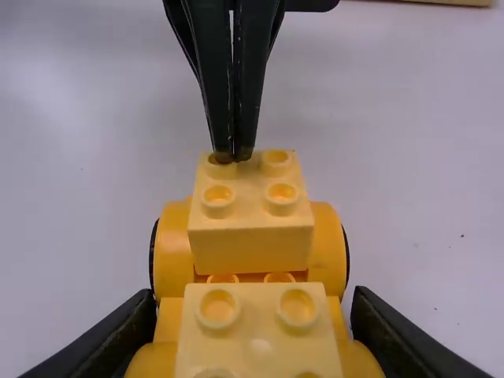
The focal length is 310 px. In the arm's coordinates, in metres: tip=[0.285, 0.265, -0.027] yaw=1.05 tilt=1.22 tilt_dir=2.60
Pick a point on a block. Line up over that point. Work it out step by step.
Block: at (250, 240)
Spot straight below the gripper: (255, 305)
Offset right in the image: about -0.002 m
Offset up in the image: about 0.006 m
Image right, in the arm's axes = (cos(yaw), sin(yaw)) = (cos(1.05), sin(1.05)) = (0.498, 0.867)
Image up, in the arm's axes = (-sin(yaw), cos(yaw)) = (-0.867, 0.498)
Move = offset right * image right + offset up * image up = -0.002 * (0.498, 0.867) + 0.006 * (-0.867, 0.498) = (-0.006, 0.001) m
Goal = tip + move = (0.285, 0.265) + (-0.006, 0.001) = (0.279, 0.266) m
Length of the move = sqrt((-0.006)^2 + 0.001^2) = 0.006 m
Lined up to begin with (within 0.02 m)? 0.006 < 0.02, so yes
